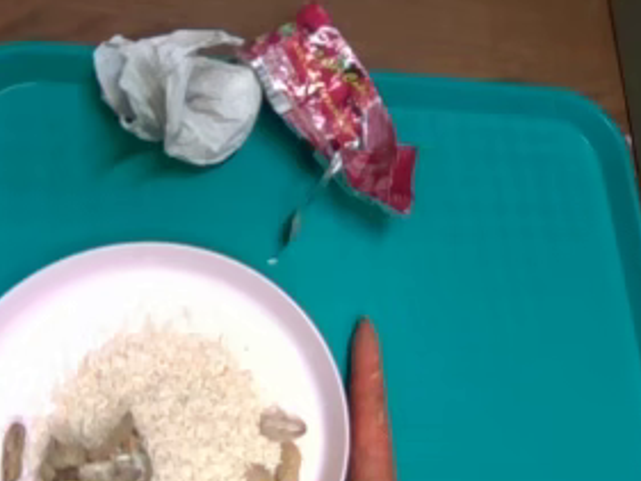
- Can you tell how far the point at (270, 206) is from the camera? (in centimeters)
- 42.7 cm
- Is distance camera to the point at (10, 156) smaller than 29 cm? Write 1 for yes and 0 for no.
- 0
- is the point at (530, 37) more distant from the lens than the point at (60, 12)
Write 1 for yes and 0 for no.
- 1
